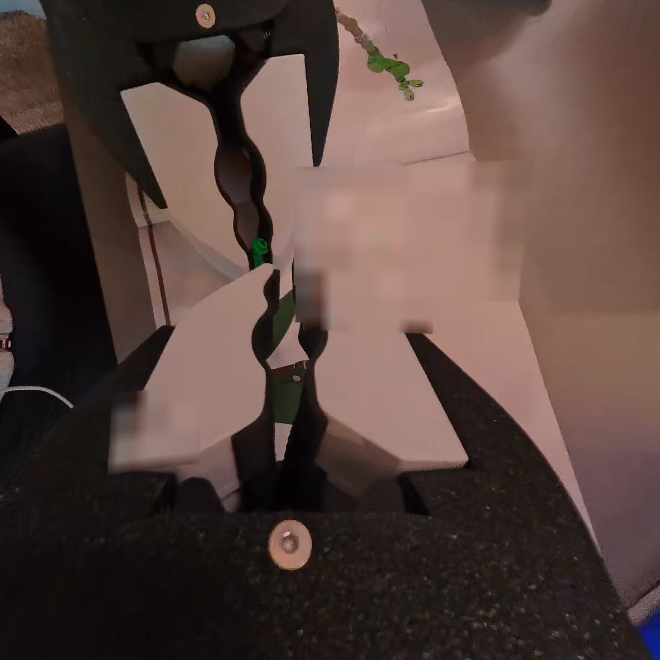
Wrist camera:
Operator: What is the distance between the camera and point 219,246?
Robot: Approx. 14.4 centimetres
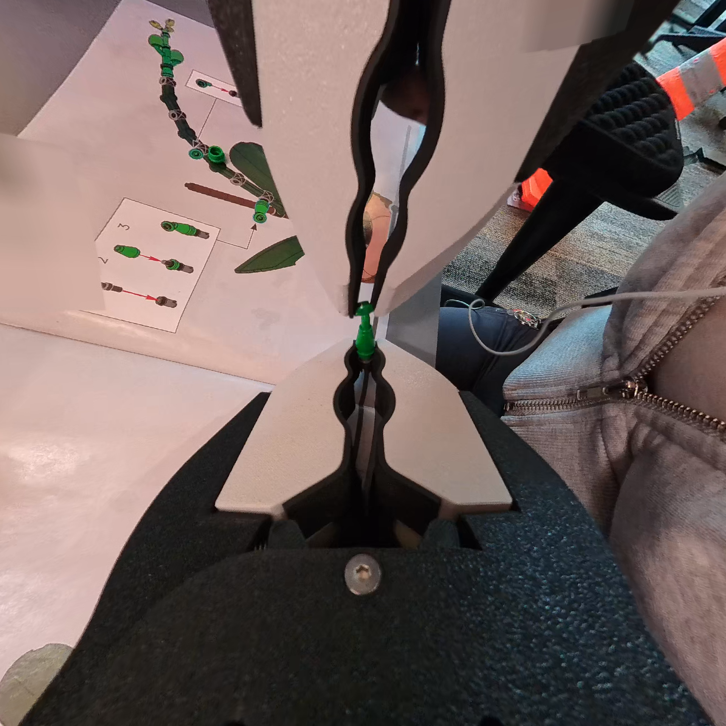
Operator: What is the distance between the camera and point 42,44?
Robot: Approx. 14.7 centimetres
